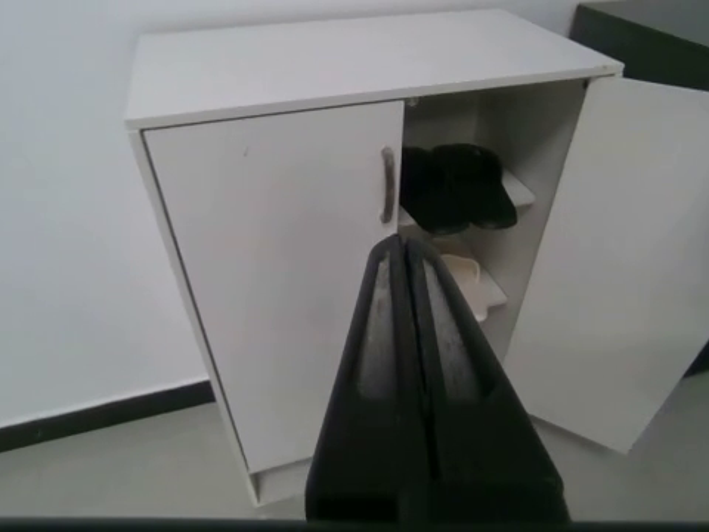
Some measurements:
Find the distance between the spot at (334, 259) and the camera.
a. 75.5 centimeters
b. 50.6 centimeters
b
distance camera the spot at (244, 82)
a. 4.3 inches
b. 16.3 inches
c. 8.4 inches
b
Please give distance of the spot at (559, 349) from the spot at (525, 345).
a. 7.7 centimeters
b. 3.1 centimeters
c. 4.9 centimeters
c
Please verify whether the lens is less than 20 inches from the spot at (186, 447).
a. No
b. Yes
a
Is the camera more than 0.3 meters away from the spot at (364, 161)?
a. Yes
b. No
a
